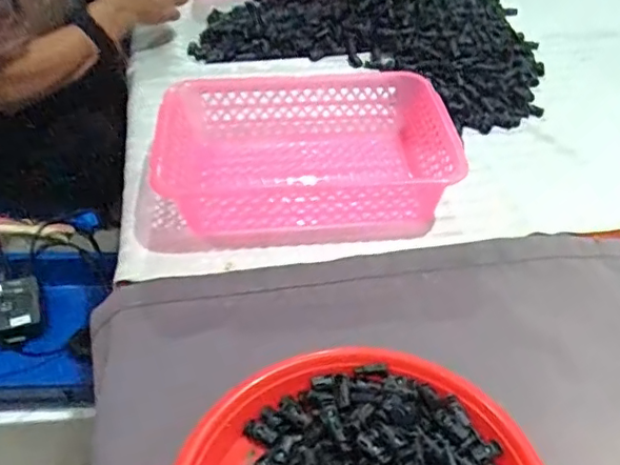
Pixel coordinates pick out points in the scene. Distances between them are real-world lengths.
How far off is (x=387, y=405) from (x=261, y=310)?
0.517 feet

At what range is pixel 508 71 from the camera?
86.4 centimetres

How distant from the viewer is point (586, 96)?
2.824 feet

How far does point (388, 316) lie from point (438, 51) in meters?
0.477

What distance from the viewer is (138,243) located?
63.9 centimetres

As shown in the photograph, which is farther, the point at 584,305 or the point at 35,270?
the point at 35,270

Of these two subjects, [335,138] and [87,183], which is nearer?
[335,138]

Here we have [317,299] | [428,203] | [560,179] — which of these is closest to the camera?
[317,299]

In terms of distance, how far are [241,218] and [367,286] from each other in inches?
5.73

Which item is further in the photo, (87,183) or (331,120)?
(87,183)

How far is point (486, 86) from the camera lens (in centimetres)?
83.3

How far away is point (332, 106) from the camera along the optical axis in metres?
0.761

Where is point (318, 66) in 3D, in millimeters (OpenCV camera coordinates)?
(13, -254, 947)

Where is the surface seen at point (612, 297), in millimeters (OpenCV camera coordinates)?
(288, 62, 577)

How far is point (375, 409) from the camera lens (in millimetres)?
457

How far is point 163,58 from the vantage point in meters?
0.952

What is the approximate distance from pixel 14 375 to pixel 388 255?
1.843 ft

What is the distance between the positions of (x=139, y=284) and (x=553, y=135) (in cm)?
54.1

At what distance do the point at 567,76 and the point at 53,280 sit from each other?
0.828 metres

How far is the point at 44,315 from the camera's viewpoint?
929 millimetres

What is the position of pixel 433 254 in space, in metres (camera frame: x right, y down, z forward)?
(0.123, 0.021, 0.611)

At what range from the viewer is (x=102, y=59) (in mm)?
888

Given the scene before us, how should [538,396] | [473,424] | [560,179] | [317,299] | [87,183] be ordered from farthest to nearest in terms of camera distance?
[87,183], [560,179], [317,299], [538,396], [473,424]
